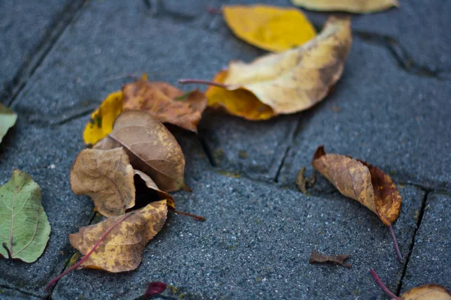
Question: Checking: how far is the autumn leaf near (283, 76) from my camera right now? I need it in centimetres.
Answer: 44.0 centimetres

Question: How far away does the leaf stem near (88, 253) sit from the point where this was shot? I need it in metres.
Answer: 0.360 metres

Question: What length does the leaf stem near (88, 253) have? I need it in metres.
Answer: 0.056 metres

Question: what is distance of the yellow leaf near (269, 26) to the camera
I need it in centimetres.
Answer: 49.6 centimetres

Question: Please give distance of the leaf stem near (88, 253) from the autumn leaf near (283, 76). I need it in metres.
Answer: 0.159 metres

